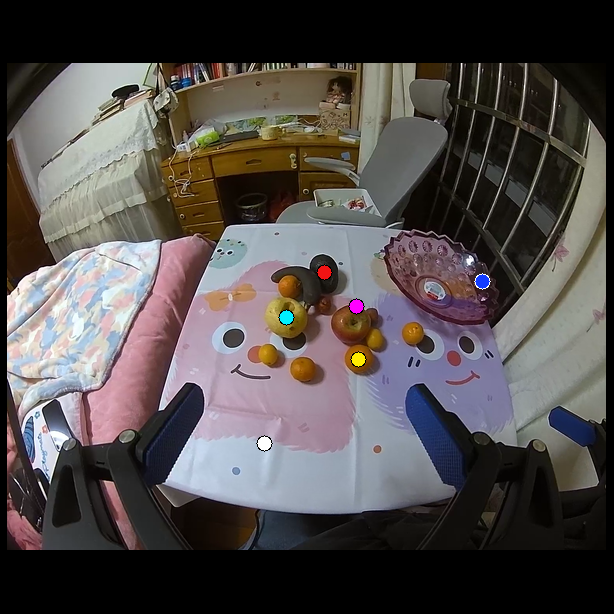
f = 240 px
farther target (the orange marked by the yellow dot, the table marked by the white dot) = orange
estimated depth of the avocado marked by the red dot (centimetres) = 46.7
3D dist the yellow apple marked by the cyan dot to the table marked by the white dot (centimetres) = 20.2
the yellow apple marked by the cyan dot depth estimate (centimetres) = 38.7
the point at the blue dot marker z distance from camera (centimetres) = 44.7
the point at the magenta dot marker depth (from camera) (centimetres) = 39.6
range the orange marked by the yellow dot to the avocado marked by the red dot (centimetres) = 18.5
